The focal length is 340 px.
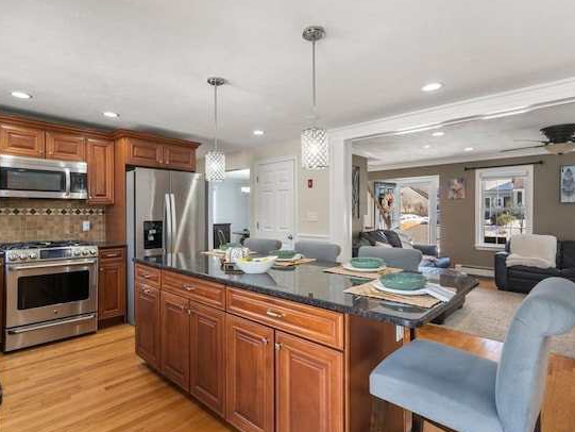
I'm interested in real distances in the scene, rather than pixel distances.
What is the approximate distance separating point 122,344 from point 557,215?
678 centimetres

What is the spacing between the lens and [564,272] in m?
5.06

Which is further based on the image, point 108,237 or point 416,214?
point 416,214

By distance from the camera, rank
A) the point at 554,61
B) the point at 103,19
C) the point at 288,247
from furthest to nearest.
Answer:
the point at 288,247 > the point at 554,61 > the point at 103,19

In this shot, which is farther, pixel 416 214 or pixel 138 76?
pixel 416 214

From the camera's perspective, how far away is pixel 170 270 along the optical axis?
2314 mm

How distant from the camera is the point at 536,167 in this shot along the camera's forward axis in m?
6.14

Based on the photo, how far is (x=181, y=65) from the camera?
2335 millimetres

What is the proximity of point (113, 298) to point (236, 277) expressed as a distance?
249cm

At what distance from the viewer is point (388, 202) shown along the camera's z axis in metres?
8.04

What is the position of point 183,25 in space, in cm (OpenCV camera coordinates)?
(-58, -106, 184)

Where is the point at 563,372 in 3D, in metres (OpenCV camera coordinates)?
(2.17, 1.24, 2.84)

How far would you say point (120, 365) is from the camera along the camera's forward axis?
2.81 meters

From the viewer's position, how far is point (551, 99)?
290 cm

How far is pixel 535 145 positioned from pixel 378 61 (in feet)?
14.6

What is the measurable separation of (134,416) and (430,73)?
123 inches

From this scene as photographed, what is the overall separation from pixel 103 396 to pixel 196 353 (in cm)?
83

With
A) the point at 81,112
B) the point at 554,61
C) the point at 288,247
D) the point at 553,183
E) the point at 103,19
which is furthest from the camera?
the point at 553,183

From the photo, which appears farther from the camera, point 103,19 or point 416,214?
point 416,214

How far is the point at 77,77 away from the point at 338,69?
194 centimetres

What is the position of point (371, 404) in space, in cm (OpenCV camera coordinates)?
(38, 87, 160)

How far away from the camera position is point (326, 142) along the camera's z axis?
7.41ft

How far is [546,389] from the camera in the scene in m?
2.57
